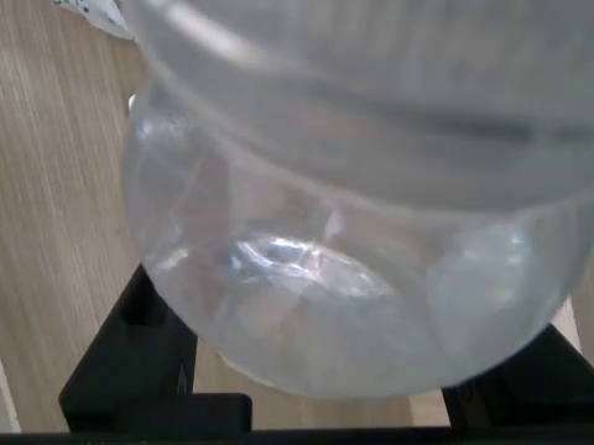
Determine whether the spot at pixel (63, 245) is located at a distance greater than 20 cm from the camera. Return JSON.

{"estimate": true}

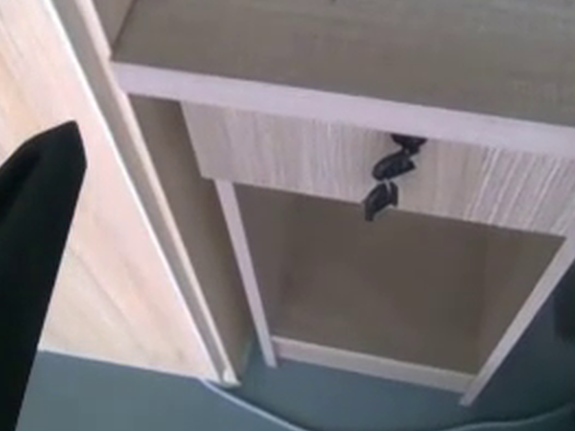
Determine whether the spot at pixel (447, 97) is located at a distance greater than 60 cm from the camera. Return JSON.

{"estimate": false}

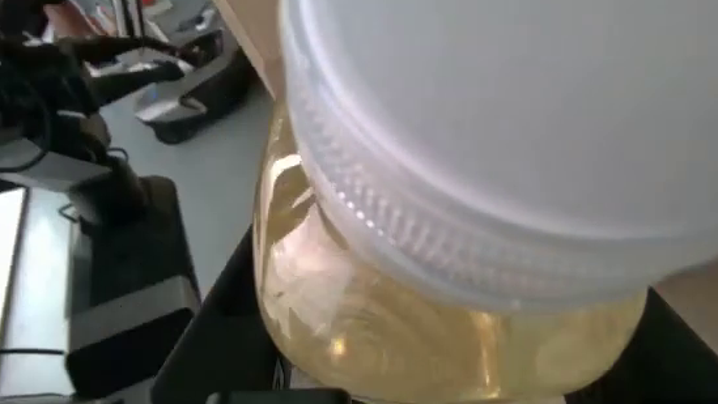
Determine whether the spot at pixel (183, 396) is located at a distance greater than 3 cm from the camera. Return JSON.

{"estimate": true}

